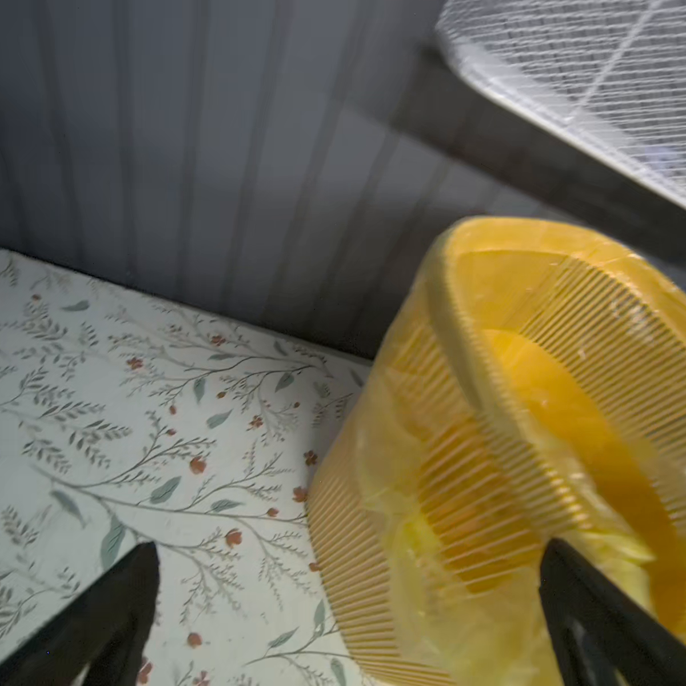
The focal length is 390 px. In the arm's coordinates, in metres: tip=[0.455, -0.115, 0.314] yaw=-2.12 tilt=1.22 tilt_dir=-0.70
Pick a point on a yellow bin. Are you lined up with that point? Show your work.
Yellow bin: at (566, 408)
Where the gripper would land if it went straight down: (205, 668)
Offset right in the image ≈ 0.268 m
Offset up in the image ≈ 0.170 m
Image right, in the arm's axes = (cos(yaw), sin(yaw)) = (cos(-2.12), sin(-2.12)) = (-0.522, -0.853)
Image up, in the arm's axes = (-sin(yaw), cos(yaw)) = (0.853, -0.522)
Move = offset right · image right + offset up · image up = 0.268 · (-0.522, -0.853) + 0.170 · (0.853, -0.522) = (0.005, -0.317) m
New position = tip + move = (0.455, -0.115) + (0.005, -0.317) = (0.460, -0.432) m
Distance to move = √(0.005² + (-0.317)²) = 0.317 m
Lined up (within 0.02 m)? 0.317 ≥ 0.02, so no
